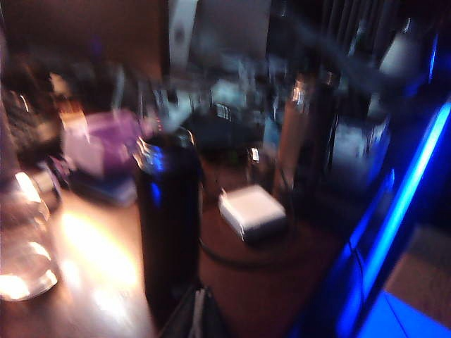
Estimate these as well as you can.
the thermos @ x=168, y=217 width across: 5.9 cm
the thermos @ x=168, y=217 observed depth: 30.5 cm
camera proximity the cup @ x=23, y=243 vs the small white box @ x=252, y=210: the cup
